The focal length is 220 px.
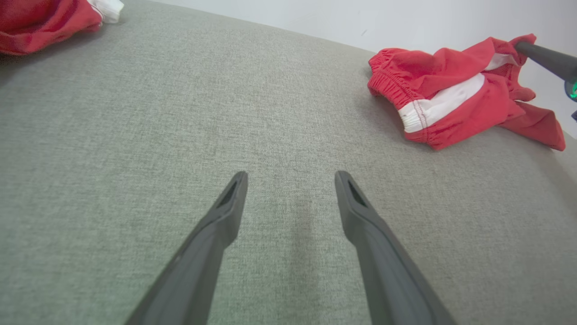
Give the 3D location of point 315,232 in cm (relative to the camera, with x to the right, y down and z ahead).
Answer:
(1.6, 4.3, 12.7)

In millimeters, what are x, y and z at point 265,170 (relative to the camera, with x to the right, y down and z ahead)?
(-13, 8, 142)

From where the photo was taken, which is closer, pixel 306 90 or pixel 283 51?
pixel 306 90

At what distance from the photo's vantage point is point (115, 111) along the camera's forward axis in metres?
0.14

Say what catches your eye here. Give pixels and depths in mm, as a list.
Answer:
- garment (450, 99): 181 mm

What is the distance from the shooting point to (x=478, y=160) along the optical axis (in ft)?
0.69

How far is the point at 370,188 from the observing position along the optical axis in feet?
0.51

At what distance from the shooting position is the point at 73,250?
9.5 cm

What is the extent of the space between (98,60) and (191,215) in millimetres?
157

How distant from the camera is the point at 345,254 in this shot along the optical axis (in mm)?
124

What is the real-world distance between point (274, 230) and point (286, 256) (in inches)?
0.59

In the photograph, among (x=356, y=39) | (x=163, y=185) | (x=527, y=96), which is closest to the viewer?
(x=163, y=185)

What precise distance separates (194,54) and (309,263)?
203 millimetres

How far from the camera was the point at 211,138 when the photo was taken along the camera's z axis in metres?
0.15

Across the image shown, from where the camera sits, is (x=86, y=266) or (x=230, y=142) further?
(x=230, y=142)

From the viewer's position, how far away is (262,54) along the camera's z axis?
239mm

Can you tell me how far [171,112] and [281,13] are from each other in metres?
0.47

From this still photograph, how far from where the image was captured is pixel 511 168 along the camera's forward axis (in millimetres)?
219
